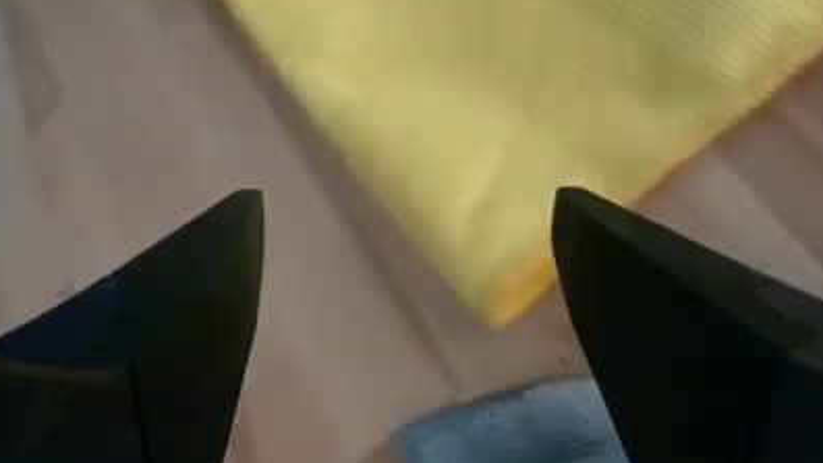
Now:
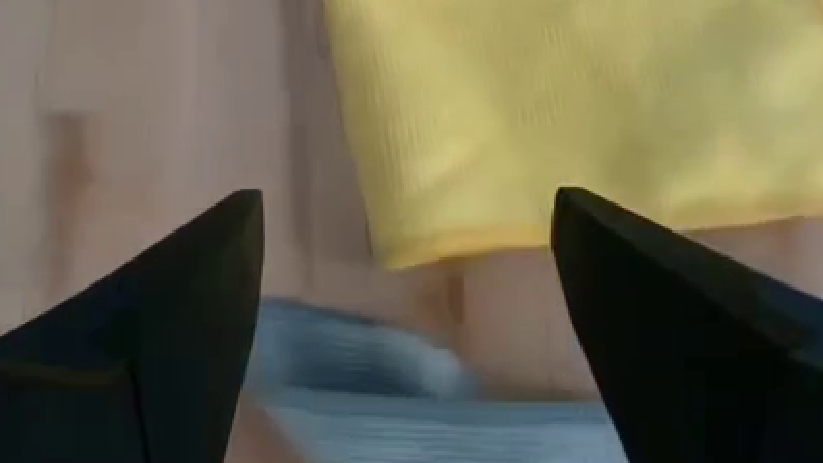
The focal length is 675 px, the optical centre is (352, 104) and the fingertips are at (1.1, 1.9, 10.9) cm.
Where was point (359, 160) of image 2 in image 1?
[407, 234]
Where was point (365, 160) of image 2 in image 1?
[412, 225]
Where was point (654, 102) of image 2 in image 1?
out of view
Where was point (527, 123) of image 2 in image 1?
[539, 98]
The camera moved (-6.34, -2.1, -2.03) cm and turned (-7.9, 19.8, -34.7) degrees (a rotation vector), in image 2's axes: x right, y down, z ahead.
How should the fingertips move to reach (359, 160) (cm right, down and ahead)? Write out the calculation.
In image 1: (407, 234)
Lens distortion: small
Without the rotation = (407, 234) rotated by (7.9, -19.8, 34.7) degrees = (125, 86)
Disparity in x = 125 − 359 = -234 px
Pixels from centre = 125 − 352 = -227 px
Depth = (focal length × move right − pixels from centre × move ahead) ÷ disparity = (675 × (-6.34) − (-227) × (-2.03)) ÷ (-234) = (-4279.5 − 460.81) ÷ (-234) = -4740.31 ÷ (-234) = 20.3 cm
Right of the camera = (x − centre x) × depth ÷ focal length = (359 − 352) × 20.3 ÷ 675 = 0.2 cm
Down from the camera = (y − centre y) × depth ÷ focal length = (160 − 104) × 20.3 ÷ 675 = 1.7 cm
Offset = (right, down, depth) − fingertips = (0.2, 1.7, 20.3) − (1.1, 1.9, 10.9) = (-0.9, -0.2, 9.4) cm
If I closed now, would that point be between the fingertips? no
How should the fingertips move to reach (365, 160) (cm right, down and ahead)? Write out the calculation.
In image 1: (412, 225)
Lens distortion: small
Without the rotation = (412, 225) rotated by (7.9, -19.8, 34.7) degrees = (134, 81)
Disparity in x = 134 − 365 = -231 px
Pixels from centre = 134 − 352 = -218 px
Depth = (focal length × move right − pixels from centre × move ahead) ÷ disparity = (675 × (-6.34) − (-218) × (-2.03)) ÷ (-231) = (-4279.5 − 442.54) ÷ (-231) = -4722.04 ÷ (-231) = 20.4 cm
Right of the camera = (x − centre x) × depth ÷ focal length = (365 − 352) × 20.4 ÷ 675 = 0.4 cm
Down from the camera = (y − centre y) × depth ÷ focal length = (160 − 104) × 20.4 ÷ 675 = 1.7 cm
Offset = (right, down, depth) − fingertips = (0.4, 1.7, 20.4) − (1.1, 1.9, 10.9) = (-0.7, -0.2, 9.5) cm
If I closed now, would that point be between the fingertips? no
